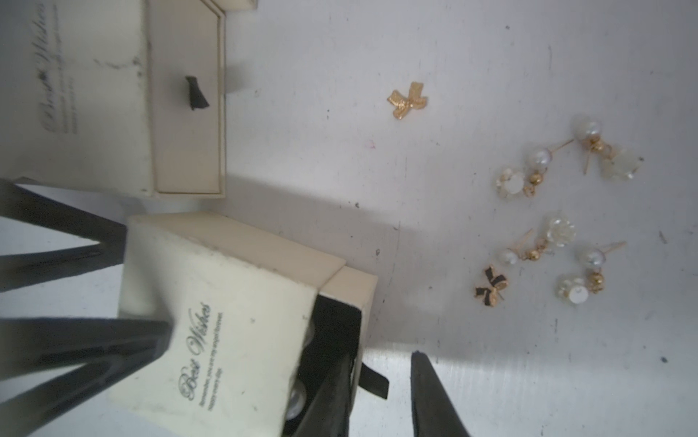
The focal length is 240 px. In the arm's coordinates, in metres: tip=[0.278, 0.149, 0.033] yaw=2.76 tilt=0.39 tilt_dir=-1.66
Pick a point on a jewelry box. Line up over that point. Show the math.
Jewelry box: at (233, 303)
Where the gripper would land: (374, 333)
Offset right in the image ≈ -0.049 m
Offset up in the image ≈ 0.025 m
Image right, in the arm's axes = (cos(yaw), sin(yaw)) = (cos(2.76), sin(2.76)) = (-0.928, 0.372)
Image up, in the arm's axes = (-sin(yaw), cos(yaw)) = (-0.372, -0.928)
Move = offset right × image right + offset up × image up = -0.049 × (-0.928, 0.372) + 0.025 × (-0.372, -0.928) = (0.036, -0.041) m
Target = tip + move = (0.278, 0.149) + (0.036, -0.041) = (0.314, 0.108) m
Distance to move = √(0.036² + (-0.041)²) = 0.055 m
Already lined up (within 0.02 m)? 0.055 ≥ 0.02, so no
